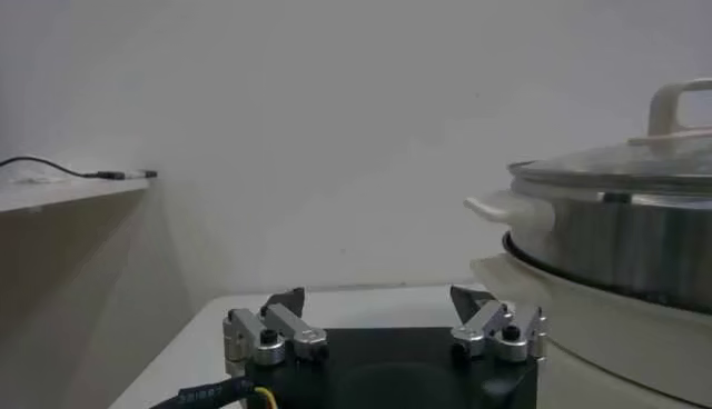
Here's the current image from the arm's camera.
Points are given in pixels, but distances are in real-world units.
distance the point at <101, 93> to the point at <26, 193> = 26.3 centimetres
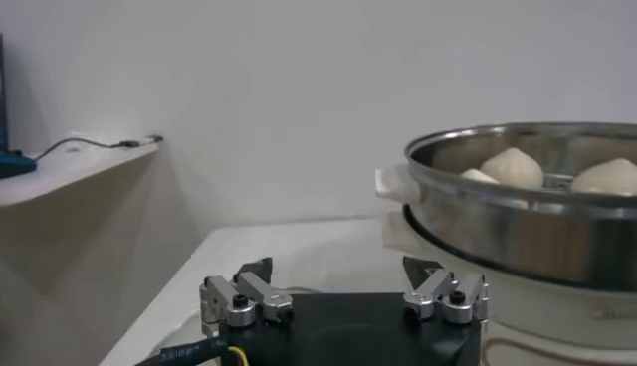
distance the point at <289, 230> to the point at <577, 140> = 51.4 centimetres
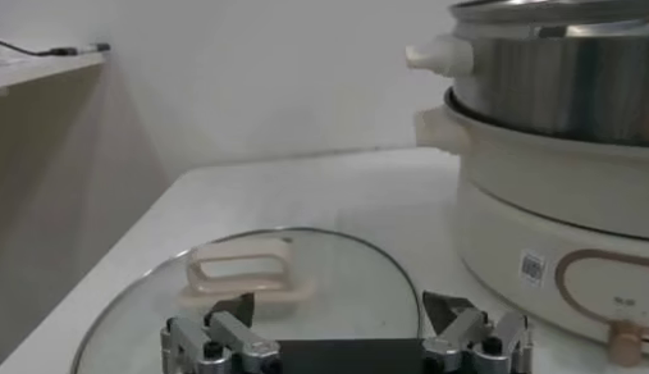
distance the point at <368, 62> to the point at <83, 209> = 57.7 centimetres
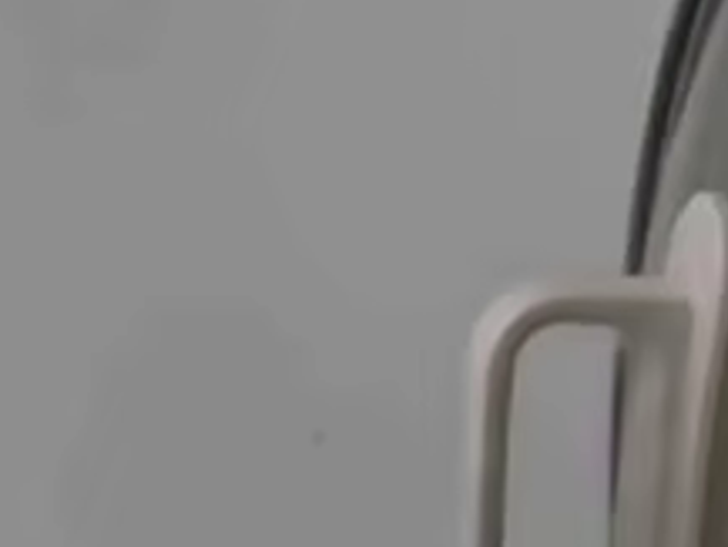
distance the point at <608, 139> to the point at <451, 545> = 21.6 centimetres
